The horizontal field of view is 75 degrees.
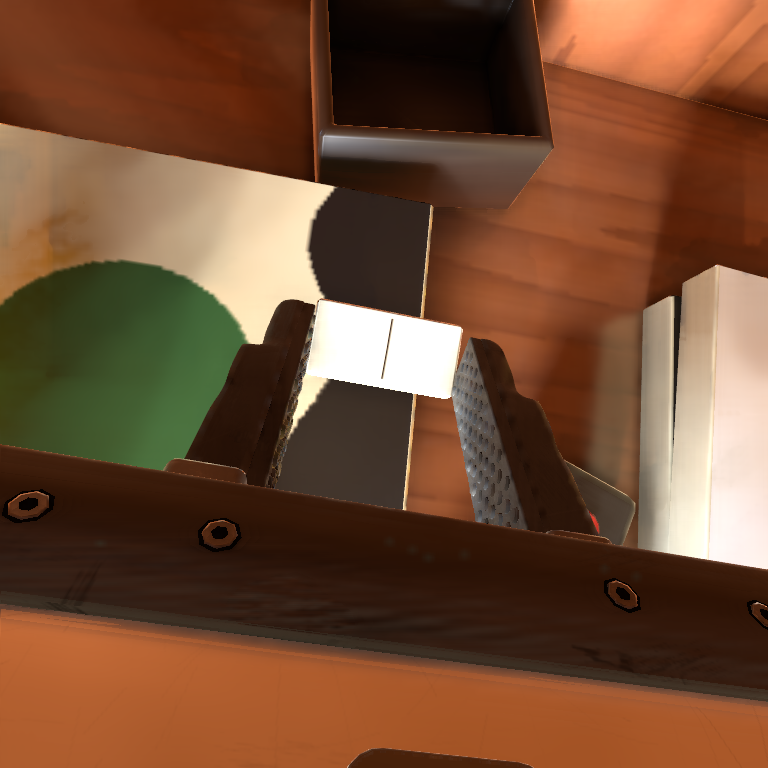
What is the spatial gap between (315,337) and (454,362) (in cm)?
4.3

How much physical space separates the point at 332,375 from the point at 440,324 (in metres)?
0.04

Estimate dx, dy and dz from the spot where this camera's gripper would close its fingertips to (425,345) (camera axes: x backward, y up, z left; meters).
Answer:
(-0.002, 0.001, -0.012)

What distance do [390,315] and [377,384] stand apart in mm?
21

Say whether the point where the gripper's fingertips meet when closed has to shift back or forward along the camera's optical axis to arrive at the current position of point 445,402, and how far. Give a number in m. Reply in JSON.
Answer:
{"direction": "forward", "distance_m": 0.082}

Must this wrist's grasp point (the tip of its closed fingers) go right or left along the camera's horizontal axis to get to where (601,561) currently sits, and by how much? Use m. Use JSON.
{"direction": "right", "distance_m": 0.029}

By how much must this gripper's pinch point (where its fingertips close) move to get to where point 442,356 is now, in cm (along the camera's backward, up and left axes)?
(-0.3, -0.2, -1.7)

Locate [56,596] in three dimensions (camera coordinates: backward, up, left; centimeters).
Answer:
(-4.8, -2.0, 3.1)

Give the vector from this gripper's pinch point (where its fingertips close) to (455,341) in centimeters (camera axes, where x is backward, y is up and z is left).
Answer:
(-0.4, 0.3, -2.1)

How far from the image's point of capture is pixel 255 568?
55mm

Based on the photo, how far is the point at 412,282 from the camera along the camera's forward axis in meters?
0.20

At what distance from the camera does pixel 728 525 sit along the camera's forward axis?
0.20 m

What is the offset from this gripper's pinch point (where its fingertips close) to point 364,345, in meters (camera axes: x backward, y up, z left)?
(0.000, 0.001, 0.007)

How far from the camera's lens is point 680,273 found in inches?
10.64

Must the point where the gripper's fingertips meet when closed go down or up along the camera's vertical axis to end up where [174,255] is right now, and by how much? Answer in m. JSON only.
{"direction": "up", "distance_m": 0.037}

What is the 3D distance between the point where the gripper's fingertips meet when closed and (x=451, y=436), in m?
0.09

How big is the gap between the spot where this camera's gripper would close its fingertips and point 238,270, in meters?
0.07

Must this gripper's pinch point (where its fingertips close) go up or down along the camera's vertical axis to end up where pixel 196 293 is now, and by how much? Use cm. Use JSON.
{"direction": "up", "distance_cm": 2.3}

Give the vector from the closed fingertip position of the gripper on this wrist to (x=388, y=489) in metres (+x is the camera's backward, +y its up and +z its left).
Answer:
(-0.030, -0.049, -0.001)

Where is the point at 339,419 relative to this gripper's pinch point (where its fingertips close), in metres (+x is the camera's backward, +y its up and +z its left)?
(-0.033, -0.024, 0.017)
